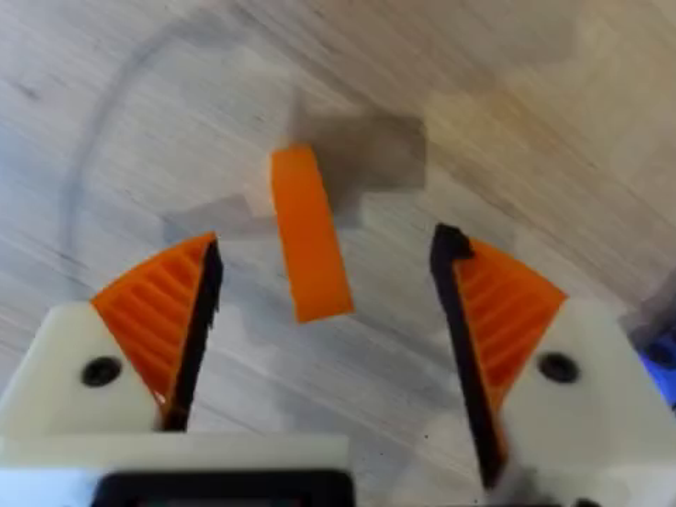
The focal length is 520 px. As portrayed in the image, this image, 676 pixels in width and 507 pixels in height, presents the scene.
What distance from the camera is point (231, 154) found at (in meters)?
0.235

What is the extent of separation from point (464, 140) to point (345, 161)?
57 millimetres

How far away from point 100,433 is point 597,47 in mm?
251

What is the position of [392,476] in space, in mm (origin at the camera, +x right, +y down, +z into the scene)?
(33, 139, 324)

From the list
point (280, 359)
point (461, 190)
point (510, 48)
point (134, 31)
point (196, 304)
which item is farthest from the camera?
point (280, 359)

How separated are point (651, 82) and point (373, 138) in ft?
0.438

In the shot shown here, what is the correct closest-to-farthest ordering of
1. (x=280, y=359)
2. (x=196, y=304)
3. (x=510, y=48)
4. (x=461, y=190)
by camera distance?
1. (x=196, y=304)
2. (x=510, y=48)
3. (x=461, y=190)
4. (x=280, y=359)

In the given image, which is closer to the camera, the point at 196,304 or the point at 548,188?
the point at 196,304

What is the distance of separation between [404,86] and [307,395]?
0.568 feet

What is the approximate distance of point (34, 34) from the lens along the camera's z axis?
207 millimetres

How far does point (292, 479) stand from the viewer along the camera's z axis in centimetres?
10.6

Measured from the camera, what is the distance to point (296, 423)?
29.9cm

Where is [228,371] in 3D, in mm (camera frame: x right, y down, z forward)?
(-60, 64, 280)

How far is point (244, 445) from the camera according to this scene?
11.5cm

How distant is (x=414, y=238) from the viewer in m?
0.263

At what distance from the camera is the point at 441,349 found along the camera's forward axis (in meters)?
0.291

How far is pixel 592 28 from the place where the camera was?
0.769ft

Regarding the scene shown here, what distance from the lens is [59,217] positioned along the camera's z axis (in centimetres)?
23.7

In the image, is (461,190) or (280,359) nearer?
(461,190)

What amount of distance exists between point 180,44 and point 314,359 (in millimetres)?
171

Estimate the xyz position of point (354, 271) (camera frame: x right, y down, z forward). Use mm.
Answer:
(8, 9, 266)

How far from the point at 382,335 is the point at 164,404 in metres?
0.162

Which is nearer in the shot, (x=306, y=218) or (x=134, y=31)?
(x=306, y=218)
